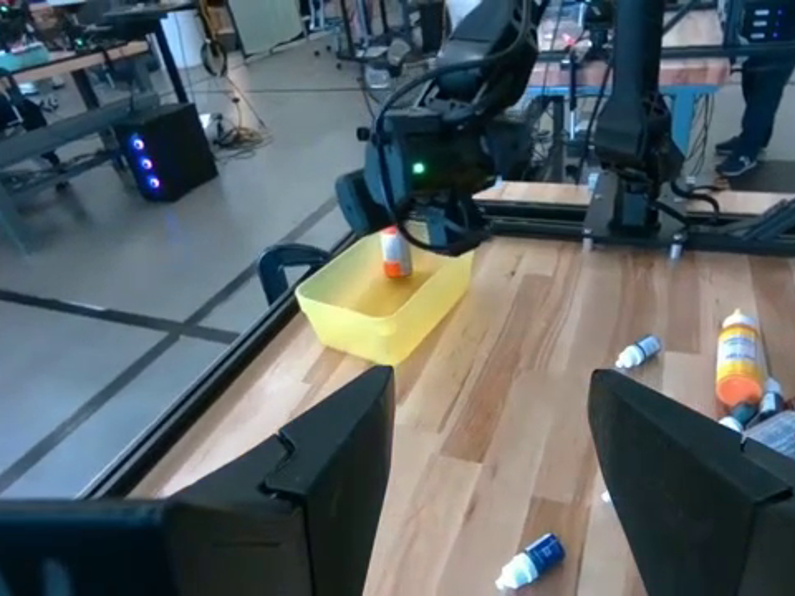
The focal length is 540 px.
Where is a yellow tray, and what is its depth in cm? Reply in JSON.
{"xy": [388, 298], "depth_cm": 64.9}
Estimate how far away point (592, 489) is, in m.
0.41
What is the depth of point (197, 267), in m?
2.58
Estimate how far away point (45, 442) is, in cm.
168.4
